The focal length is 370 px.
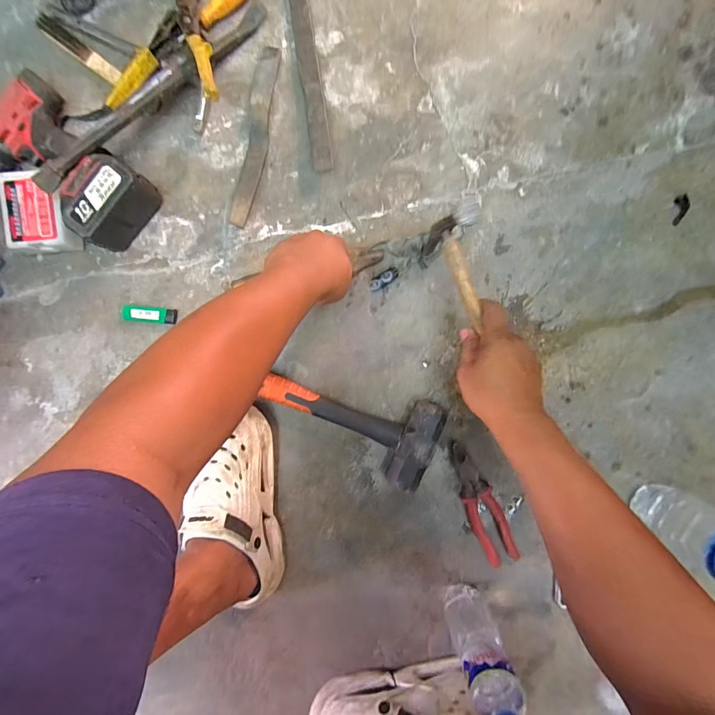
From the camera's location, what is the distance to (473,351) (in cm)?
42.7

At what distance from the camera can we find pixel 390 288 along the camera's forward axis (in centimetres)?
55.8

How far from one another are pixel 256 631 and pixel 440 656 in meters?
0.294

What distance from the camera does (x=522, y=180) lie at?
546 millimetres

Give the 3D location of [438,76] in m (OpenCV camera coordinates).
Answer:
(0.119, -0.410, 0.541)

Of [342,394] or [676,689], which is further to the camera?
[342,394]

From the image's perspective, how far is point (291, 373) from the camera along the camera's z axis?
568mm

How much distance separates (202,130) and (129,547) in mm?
592

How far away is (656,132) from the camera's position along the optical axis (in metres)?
0.533

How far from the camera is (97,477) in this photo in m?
0.180

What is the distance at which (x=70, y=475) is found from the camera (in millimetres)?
177

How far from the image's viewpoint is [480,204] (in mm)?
552

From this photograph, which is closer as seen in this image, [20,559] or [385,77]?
[20,559]

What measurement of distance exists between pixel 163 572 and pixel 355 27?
0.697 metres

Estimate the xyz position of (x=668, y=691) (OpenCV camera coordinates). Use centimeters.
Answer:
(22.1, 23.8, 26.1)

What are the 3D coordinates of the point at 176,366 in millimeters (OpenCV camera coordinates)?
(-117, 6, 237)

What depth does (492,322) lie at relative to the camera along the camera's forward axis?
42.6 cm

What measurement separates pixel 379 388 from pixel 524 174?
381mm

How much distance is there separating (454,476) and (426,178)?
453mm

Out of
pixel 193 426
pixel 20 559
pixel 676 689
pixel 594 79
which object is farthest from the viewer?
pixel 594 79

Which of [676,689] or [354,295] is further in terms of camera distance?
[354,295]

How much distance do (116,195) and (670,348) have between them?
81.1 cm

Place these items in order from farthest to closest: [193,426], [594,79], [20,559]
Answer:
[594,79] → [193,426] → [20,559]
